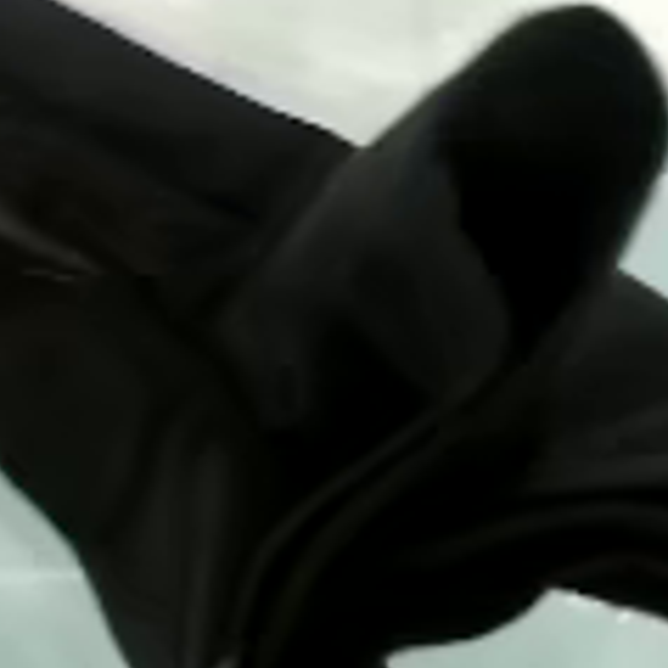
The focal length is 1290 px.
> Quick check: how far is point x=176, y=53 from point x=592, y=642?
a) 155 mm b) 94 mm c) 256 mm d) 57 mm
c
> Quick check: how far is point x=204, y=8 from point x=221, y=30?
12 mm
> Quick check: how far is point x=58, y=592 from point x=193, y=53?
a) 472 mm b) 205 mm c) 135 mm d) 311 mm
b
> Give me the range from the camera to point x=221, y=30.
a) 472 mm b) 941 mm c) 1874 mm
a
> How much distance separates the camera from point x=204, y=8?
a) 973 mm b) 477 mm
b
